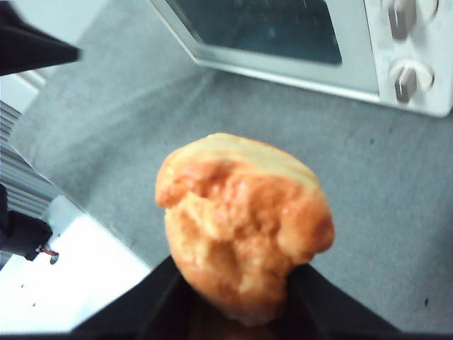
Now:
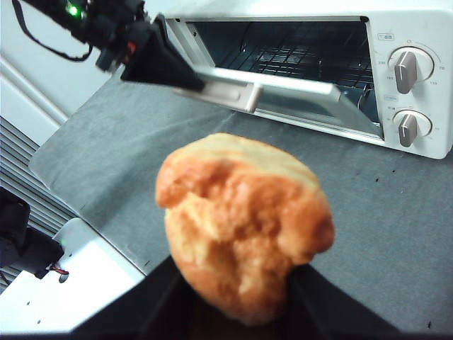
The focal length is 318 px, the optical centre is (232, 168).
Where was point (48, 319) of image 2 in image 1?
[43, 302]
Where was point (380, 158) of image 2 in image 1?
[376, 116]
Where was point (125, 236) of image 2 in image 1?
[110, 215]
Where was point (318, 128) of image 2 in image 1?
[307, 86]
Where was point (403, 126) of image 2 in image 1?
[400, 82]
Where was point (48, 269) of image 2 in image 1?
[38, 251]
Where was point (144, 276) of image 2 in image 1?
[131, 256]
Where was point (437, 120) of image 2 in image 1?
[439, 71]
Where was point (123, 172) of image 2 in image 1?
[103, 144]
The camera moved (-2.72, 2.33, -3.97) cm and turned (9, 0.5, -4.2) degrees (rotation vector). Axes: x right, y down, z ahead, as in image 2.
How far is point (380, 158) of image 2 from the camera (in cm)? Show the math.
In image 1: (376, 116)
Lens distortion: small
With the camera's turn undone = (376, 116) rotated by (-9, -0.5, 4.2) degrees = (373, 177)
Disparity in y = 177 − 158 = 19 px
Pixels from centre = 177 − 168 = 9 px
Depth = (focal length × move down − pixels from centre × move ahead) ÷ disparity = (318 × 2.33 − 9 × (-3.97)) ÷ 19 = (740.94 − (-35.73)) ÷ 19 = 776.67 ÷ 19 = 40.9 cm
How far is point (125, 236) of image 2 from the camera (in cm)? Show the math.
In image 1: (110, 215)
Lens distortion: small
With the camera's turn undone = (110, 215) rotated by (-9, -0.5, 4.2) degrees = (97, 258)
Disparity in x = 97 − 125 = -28 px
Pixels from centre = 97 − 232 = -135 px
Depth = (focal length × move right − pixels from centre × move ahead) ÷ disparity = (318 × (-2.72) − (-135) × (-3.97)) ÷ (-28) = (-864.96 − 535.95) ÷ (-28) = -1400.91 ÷ (-28) = 50.0 cm
